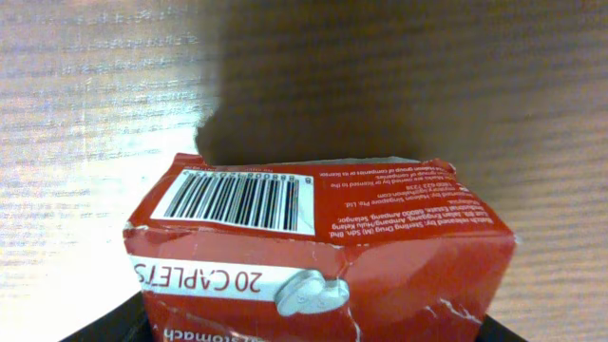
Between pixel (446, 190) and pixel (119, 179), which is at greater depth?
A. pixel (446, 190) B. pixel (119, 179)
B. pixel (119, 179)
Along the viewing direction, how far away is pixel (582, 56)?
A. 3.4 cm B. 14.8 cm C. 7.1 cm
C. 7.1 cm
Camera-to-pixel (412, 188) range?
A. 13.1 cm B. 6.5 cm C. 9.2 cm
B. 6.5 cm
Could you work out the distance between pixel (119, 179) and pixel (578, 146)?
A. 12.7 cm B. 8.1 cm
A. 12.7 cm
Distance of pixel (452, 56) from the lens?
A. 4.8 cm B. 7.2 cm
B. 7.2 cm
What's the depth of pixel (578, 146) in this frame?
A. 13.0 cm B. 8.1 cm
B. 8.1 cm
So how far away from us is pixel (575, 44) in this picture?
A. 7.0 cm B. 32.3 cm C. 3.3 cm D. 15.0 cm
A. 7.0 cm
